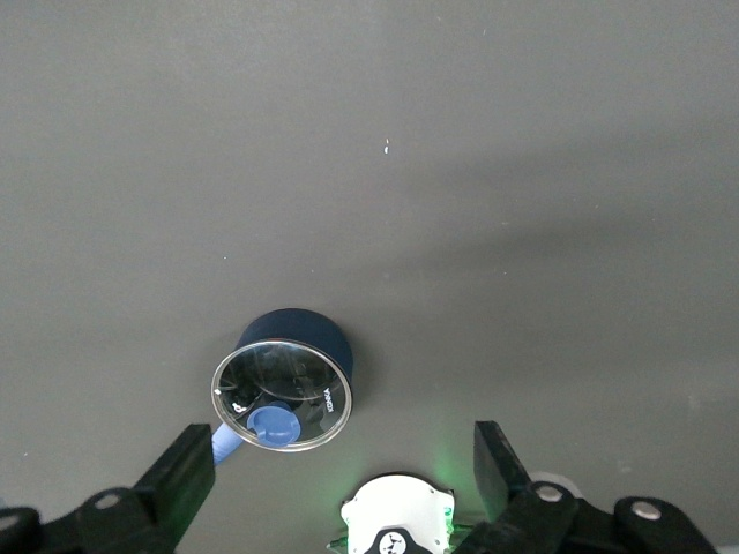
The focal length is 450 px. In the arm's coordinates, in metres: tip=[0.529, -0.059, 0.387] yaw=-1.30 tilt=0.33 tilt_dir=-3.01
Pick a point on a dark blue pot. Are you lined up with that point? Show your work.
Dark blue pot: at (290, 382)
Going straight down, the gripper lands at: (378, 201)
Offset right in the picture ≈ -0.104 m
Offset up in the picture ≈ -0.195 m
Picture right, in the arm's axes = (cos(yaw), sin(yaw)) = (cos(-1.30), sin(-1.30)) = (0.267, -0.964)
Picture up, in the arm's axes = (-sin(yaw), cos(yaw)) = (0.964, 0.267)
Move = offset right × picture right + offset up × picture up = -0.104 × (0.267, -0.964) + (-0.195) × (0.964, 0.267) = (-0.216, 0.048) m
Target = tip + move = (0.529, -0.059) + (-0.216, 0.048) = (0.313, -0.011) m
Distance to move = √((-0.216)² + 0.048²) = 0.221 m
Lined up (within 0.02 m)? 0.221 ≥ 0.02, so no
